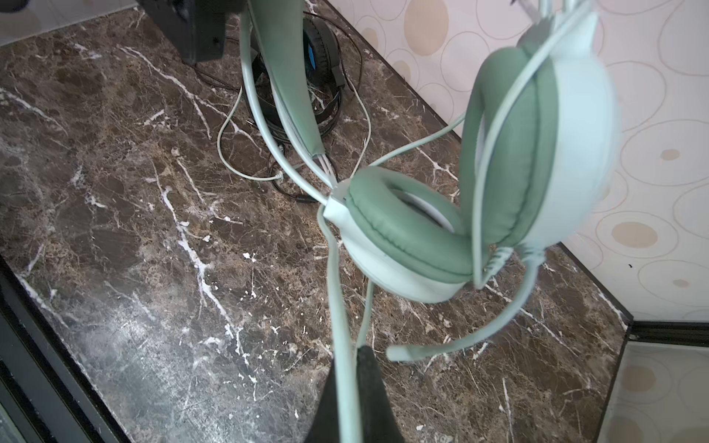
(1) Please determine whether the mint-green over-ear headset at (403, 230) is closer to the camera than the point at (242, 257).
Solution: yep
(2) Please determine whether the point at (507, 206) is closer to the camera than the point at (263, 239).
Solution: yep
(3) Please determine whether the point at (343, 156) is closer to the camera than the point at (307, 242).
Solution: nope
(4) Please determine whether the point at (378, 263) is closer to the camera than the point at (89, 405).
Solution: yep
